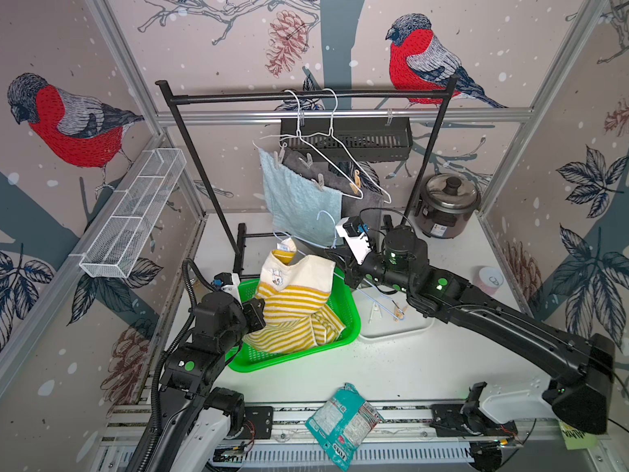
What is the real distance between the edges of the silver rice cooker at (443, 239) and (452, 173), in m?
0.237
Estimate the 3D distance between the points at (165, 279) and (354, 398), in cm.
74.0
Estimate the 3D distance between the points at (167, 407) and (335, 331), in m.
0.492
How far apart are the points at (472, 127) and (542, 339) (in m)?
0.786
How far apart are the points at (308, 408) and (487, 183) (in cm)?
104.3
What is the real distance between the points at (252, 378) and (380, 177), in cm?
83.5
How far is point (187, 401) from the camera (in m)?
0.469
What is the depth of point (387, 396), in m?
0.796
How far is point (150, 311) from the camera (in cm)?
94.7
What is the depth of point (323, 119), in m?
0.690
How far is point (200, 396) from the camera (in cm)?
48.7
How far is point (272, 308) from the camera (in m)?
0.752
